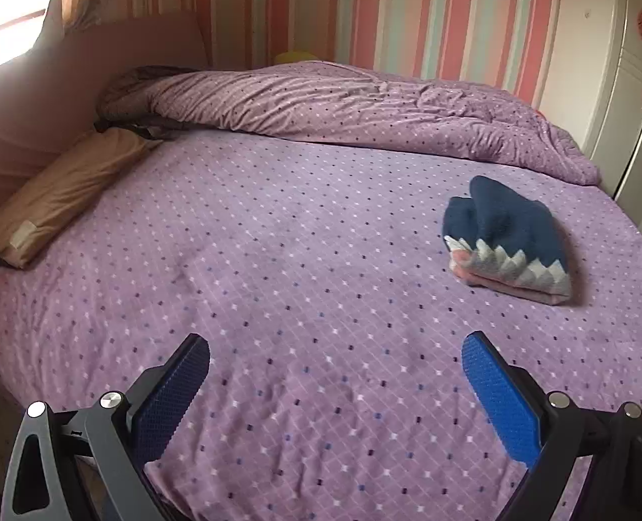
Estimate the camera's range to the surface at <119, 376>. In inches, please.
About 14.7 inches

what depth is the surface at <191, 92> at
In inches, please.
About 36.7 inches

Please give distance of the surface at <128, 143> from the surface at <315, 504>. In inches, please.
About 44.5 inches

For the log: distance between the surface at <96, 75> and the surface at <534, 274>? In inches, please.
About 63.6 inches

